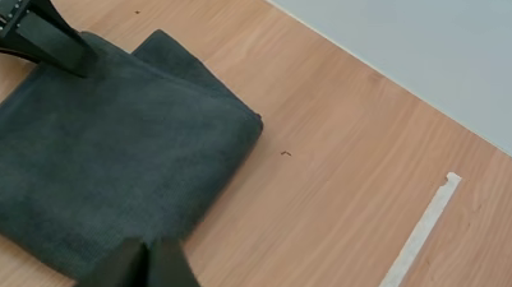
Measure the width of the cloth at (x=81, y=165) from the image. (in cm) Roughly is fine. 22 cm
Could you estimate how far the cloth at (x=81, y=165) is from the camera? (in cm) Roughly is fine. 39 cm
